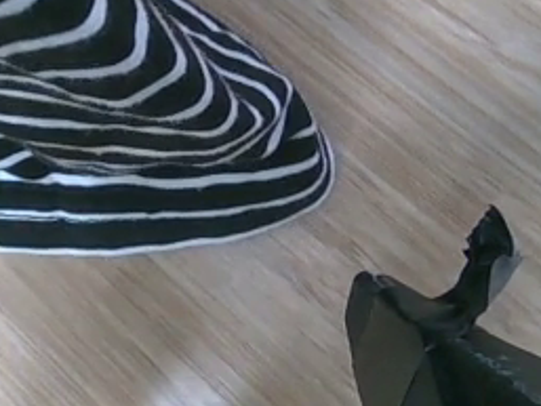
range to the spot at pixel column 514, row 114 - 7.1 in
the spot at pixel column 539, row 148 depth estimate - 7.0 in
the spot at pixel column 377, row 232 camera depth - 7.1 in
straight-line distance the spot at pixel column 470, row 404 to the spot at pixel column 333, row 192 - 3.3 in
line length the spot at pixel column 377, row 232 to the spot at pixel column 169, row 219 - 1.8 in
the spot at pixel column 333, row 192 camera distance - 7.2 in
estimated depth of the spot at pixel column 470, row 404 - 4.1 in
